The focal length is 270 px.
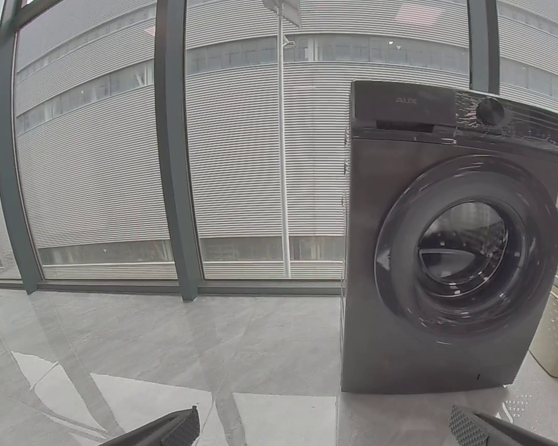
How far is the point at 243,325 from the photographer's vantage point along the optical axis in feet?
3.738

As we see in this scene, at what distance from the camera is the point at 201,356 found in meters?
0.933

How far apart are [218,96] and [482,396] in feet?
5.394

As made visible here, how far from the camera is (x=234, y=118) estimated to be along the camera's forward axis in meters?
1.313

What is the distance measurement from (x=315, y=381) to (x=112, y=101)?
168.8cm

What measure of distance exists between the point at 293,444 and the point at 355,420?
0.617 ft

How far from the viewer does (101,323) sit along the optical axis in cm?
121.3

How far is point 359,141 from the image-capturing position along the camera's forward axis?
0.527 m

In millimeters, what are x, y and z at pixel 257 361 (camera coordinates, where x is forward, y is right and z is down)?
(887, -89, 492)

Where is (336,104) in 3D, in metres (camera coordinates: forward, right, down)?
(1.220, 0.254, -0.562)

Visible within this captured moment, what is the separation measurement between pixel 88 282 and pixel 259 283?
1.218 m

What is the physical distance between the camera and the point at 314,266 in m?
1.418

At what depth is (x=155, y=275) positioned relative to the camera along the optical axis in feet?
5.218

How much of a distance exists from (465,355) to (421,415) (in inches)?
8.54

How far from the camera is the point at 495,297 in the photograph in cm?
53.5

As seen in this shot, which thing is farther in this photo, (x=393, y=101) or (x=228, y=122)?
(x=228, y=122)

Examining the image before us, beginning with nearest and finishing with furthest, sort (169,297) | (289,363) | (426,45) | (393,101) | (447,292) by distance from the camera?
(393,101) < (447,292) < (289,363) < (426,45) < (169,297)

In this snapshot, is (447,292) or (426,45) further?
(426,45)

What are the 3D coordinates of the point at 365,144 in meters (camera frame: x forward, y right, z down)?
(0.526, 0.169, -0.162)

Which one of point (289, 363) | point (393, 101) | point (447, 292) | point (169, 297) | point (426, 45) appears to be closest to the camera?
point (393, 101)

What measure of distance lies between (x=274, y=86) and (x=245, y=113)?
0.185 m

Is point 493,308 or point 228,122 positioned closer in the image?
point 493,308

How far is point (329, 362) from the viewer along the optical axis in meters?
0.846
